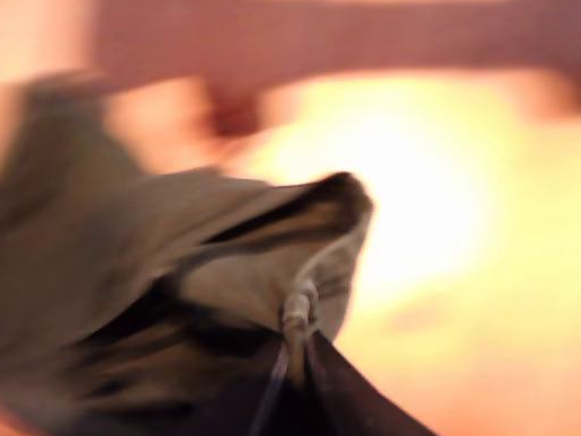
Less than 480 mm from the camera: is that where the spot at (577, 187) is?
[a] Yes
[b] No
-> a
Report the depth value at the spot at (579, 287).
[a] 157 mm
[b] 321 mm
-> b
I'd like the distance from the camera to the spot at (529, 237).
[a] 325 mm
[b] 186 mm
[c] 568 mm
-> a
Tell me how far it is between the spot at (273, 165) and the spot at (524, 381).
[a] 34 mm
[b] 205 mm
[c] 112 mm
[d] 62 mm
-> b
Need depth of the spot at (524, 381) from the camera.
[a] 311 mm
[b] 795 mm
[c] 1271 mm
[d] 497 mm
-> a
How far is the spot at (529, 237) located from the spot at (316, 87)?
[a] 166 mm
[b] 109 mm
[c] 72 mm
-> a
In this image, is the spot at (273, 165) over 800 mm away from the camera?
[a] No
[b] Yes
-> a
